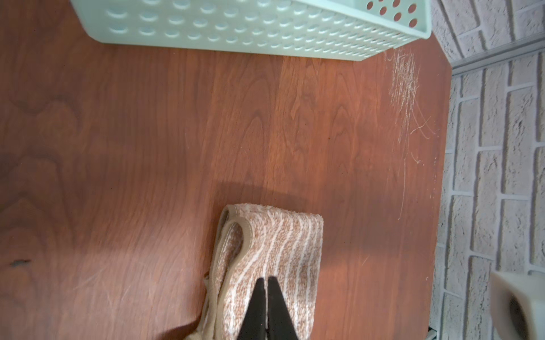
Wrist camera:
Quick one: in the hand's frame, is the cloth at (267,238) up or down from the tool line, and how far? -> down by 1.2 inches
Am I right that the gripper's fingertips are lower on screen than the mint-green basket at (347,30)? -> yes
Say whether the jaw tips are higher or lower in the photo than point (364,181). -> lower
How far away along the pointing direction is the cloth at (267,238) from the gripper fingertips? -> 2.3 inches
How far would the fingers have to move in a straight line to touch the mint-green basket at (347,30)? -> 7.6 inches
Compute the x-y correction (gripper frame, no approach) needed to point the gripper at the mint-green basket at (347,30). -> right by 2.7 inches, up by 4.6 inches
